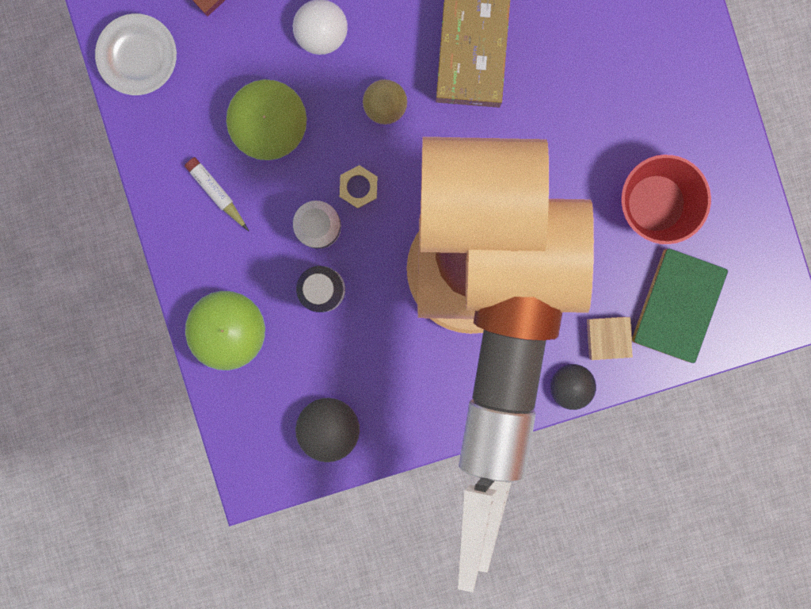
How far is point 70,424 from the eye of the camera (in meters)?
3.739

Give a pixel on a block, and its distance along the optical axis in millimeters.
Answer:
(609, 338), 2753 millimeters

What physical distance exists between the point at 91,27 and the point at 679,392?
49.36 inches

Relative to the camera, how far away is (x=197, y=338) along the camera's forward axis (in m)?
2.727

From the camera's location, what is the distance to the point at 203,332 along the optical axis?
8.934ft

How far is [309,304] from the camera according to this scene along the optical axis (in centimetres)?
267.7

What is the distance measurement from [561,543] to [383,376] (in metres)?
1.008

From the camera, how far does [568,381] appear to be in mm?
2749

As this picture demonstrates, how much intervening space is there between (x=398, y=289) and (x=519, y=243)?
45.7cm

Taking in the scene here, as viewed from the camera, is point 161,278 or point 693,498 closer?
point 161,278

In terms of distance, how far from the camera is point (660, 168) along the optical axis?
2.745 m

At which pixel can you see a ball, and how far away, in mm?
[320, 27], 2738 mm

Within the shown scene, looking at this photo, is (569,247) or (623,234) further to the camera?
(623,234)

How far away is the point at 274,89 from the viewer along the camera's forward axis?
107.48 inches

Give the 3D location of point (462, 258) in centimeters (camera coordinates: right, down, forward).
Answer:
(5.2, -4.2, 246.8)

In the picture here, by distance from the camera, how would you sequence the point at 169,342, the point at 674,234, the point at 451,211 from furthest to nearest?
the point at 169,342 > the point at 674,234 > the point at 451,211

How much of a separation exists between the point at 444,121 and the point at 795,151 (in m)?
1.071

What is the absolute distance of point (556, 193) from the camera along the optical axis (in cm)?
279.5

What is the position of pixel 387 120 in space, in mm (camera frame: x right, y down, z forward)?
(-18, -190, 2761)
